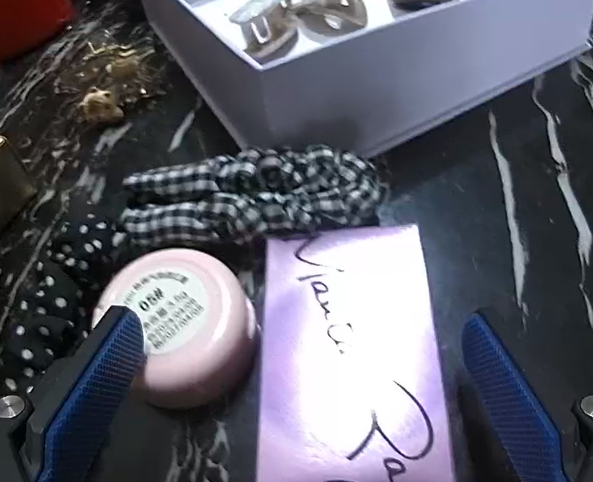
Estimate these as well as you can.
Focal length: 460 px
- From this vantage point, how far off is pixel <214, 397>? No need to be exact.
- 13 centimeters
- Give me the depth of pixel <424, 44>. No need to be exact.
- 16 centimeters
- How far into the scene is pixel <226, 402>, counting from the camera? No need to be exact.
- 13 centimeters
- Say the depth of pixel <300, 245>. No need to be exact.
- 14 centimeters
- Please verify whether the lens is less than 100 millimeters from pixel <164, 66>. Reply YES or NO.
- NO
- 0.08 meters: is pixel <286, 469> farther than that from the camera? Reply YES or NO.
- YES
